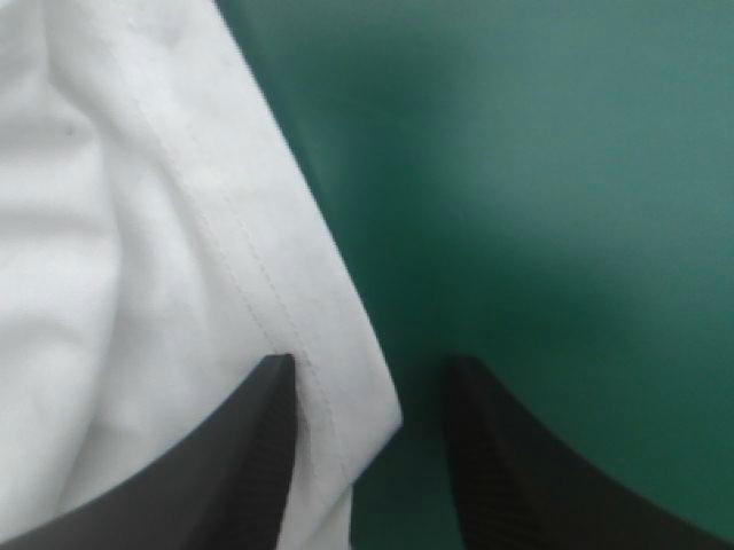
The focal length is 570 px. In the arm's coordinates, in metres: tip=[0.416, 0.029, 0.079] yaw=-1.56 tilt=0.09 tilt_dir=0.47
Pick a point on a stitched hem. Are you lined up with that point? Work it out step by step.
Stitched hem: pixel (333, 377)
Spot straight below the gripper: (372, 397)
Offset right in the picture ≈ -0.008 m
Offset up in the picture ≈ 0.006 m
Picture right, in the arm's axes = (cos(yaw), sin(yaw)) = (cos(-1.56), sin(-1.56)) = (0.011, -1.000)
Picture up, in the arm's axes = (-sin(yaw), cos(yaw)) = (1.000, 0.011)
Move = offset right * picture right + offset up * picture up = -0.008 * (0.011, -1.000) + 0.006 * (1.000, 0.011) = (0.006, 0.008) m
New position = tip + move = (0.416, 0.029) + (0.006, 0.008) = (0.422, 0.037) m
Distance to move = sqrt(0.006^2 + 0.008^2) = 0.010 m
Lined up (within 0.02 m)? 0.010 < 0.02, so yes
